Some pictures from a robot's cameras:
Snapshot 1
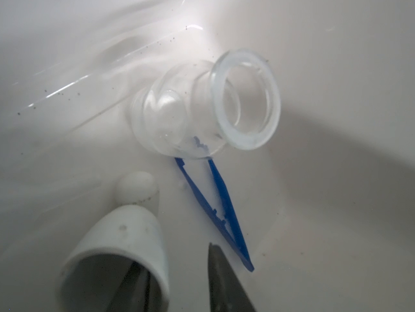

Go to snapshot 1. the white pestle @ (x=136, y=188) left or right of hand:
left
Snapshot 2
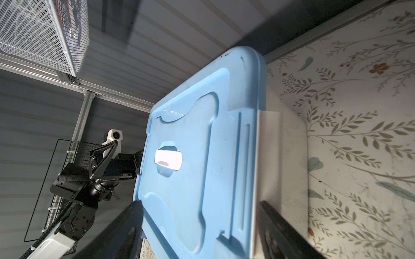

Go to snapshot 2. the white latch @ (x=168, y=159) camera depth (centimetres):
22.5
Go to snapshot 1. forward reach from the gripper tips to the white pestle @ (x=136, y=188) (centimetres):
4.1
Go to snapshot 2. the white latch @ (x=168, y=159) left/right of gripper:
left
